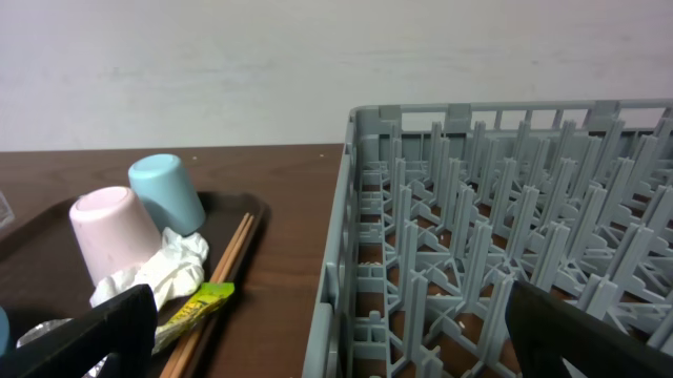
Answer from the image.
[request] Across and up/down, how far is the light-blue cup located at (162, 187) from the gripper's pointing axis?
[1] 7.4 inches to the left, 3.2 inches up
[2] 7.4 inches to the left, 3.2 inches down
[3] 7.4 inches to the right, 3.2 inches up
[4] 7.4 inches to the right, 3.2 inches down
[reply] 2
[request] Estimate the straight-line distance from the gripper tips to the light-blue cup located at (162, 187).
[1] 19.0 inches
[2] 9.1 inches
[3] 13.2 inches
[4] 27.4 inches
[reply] 3
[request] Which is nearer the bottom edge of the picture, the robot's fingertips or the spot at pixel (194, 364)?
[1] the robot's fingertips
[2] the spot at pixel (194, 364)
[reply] 2
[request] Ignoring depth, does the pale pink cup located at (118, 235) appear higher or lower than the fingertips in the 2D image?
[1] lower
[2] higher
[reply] 2
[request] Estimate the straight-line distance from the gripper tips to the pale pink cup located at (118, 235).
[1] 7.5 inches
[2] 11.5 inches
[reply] 2
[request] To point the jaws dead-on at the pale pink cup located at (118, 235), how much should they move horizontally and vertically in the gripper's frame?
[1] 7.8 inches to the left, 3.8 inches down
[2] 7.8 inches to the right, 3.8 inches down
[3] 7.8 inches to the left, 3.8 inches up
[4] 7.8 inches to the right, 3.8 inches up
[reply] 1
